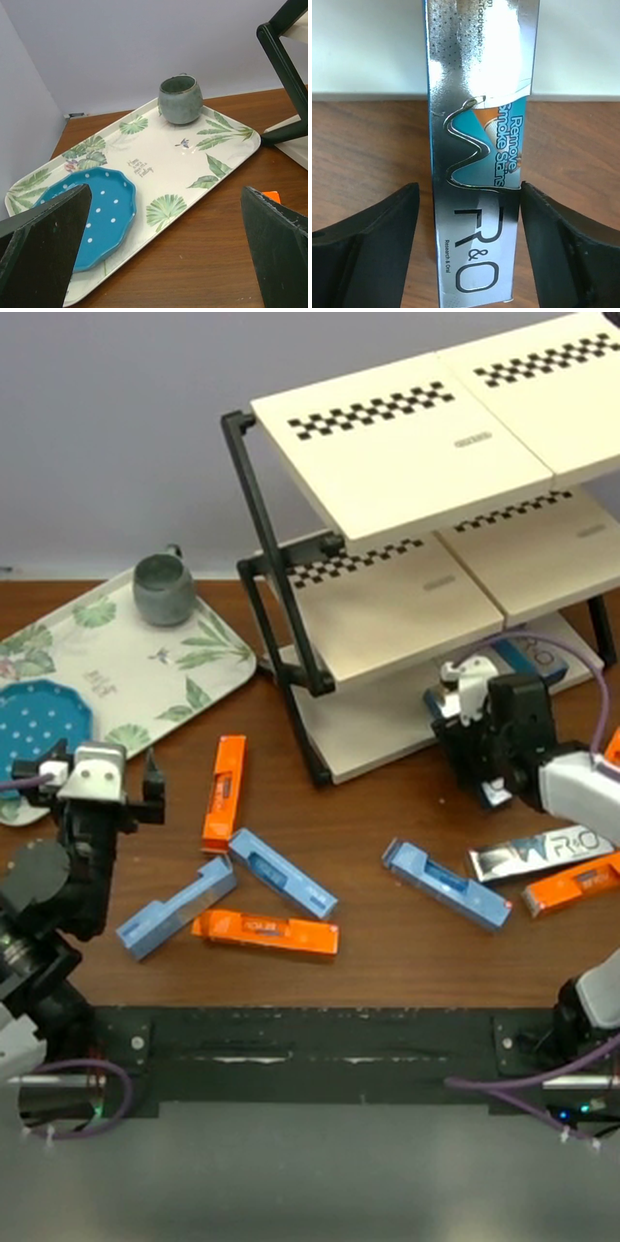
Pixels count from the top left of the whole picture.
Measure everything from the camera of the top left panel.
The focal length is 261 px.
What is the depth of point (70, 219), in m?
0.120
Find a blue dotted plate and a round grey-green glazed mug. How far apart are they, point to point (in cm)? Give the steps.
Blue dotted plate: pixel (98, 214), depth ~ 42.8 cm
Round grey-green glazed mug: pixel (179, 99), depth ~ 52.7 cm
Gap across the image ~ 24.9 cm
Depth gap = 52.7 - 42.8 = 9.9 cm
Distance = sqrt(gap across the image**2 + depth gap**2) = sqrt(24.9**2 + 9.9**2) = 26.8 cm
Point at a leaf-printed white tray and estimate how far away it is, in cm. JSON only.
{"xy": [181, 161], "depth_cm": 50.1}
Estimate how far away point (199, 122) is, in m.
0.581
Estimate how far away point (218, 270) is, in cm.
34.9
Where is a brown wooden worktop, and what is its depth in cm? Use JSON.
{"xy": [201, 254], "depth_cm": 36.9}
